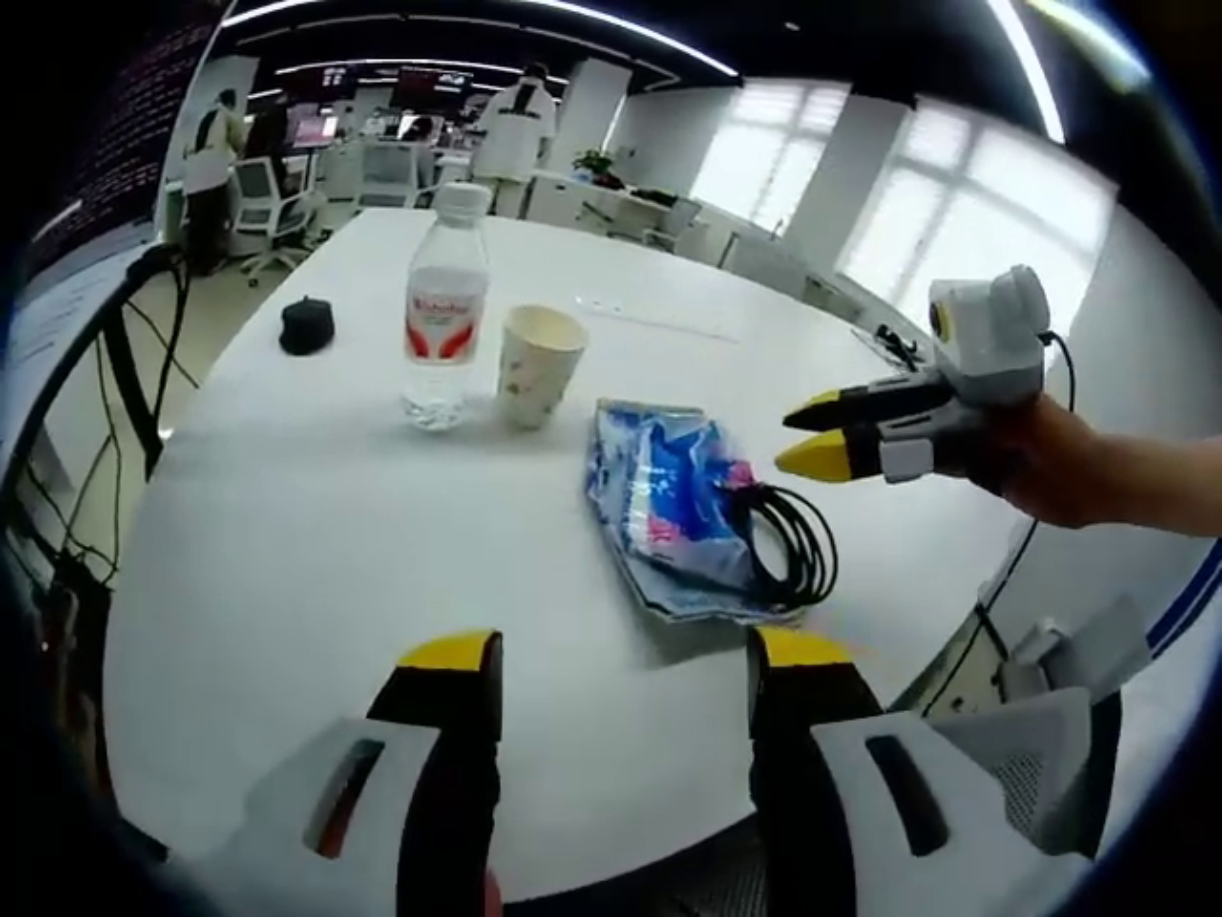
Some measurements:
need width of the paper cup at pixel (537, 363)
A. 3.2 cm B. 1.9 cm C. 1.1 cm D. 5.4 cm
D.
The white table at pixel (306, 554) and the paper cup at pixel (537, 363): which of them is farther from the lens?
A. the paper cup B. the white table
A.
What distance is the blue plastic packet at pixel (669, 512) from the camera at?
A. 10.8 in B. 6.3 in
A.
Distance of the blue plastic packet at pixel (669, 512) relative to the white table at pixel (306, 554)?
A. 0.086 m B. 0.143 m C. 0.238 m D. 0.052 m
C.
